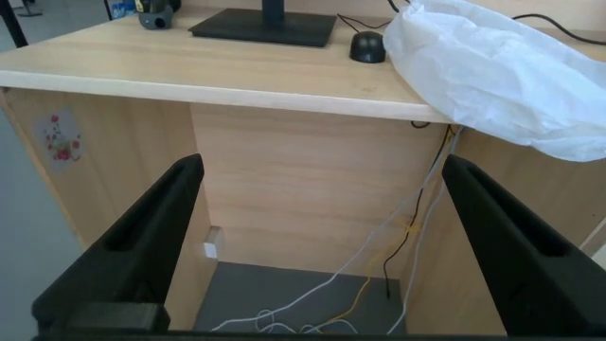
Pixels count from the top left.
distance from camera to the spot at pixel <534, 233>? (Unit: millimeters) Tell me briefly. -> Looks like 90 millimeters.
In the actual world, the spot at pixel <477, 285> is how far from the spot at pixel <584, 51>? (Unit: millimeters) Tell me briefly. -> Close to 479 millimeters.
Could you estimate how far the spot at pixel <101, 155> is from the camera? (Unit: millimeters) Tell me briefly. -> Around 574 millimeters.
what is distance between the spot at pixel <534, 233> and the spot at pixel <580, 321>
(Unit: millimeters) Tell me briefly. -> Around 30 millimeters.
With the spot at pixel <580, 321> as zero, what's the depth of the spot at pixel <477, 285>? (Unit: millimeters) Tell me briefly. -> Around 597 millimeters deeper.
The spot at pixel <101, 155> and the spot at pixel <317, 164>: distance? (Unit: millimeters) Tell me briefly. -> Around 545 millimeters, point to point.
